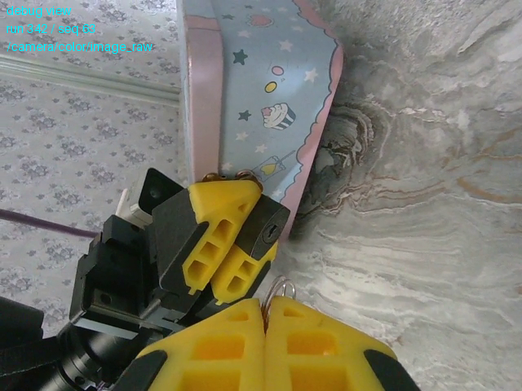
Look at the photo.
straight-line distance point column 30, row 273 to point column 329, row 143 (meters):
0.644
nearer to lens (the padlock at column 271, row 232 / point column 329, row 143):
padlock at column 271, row 232
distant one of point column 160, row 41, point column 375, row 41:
point column 160, row 41
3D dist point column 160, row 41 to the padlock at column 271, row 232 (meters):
0.665
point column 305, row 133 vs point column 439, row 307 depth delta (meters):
0.026
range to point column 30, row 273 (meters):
0.602
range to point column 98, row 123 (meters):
0.747
